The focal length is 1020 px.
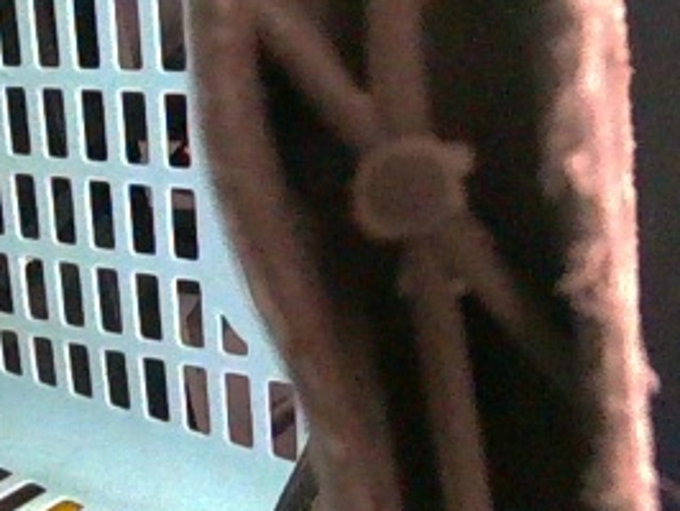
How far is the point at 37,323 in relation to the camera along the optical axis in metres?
0.33

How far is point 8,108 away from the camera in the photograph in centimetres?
31.1

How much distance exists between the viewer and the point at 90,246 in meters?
0.31

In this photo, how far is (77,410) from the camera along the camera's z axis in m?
0.33

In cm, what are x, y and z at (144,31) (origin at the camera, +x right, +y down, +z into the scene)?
(-5.5, -6.3, 28.2)

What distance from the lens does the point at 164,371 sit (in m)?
0.32

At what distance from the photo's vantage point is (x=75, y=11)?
28.9 centimetres

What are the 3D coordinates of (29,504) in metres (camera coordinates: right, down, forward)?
(-0.096, 0.077, 0.312)

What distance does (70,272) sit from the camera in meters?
0.32

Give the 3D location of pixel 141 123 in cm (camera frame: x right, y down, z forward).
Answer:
(-5.8, -3.8, 29.5)

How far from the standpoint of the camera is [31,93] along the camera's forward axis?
299 millimetres

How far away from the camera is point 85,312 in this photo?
0.32 m
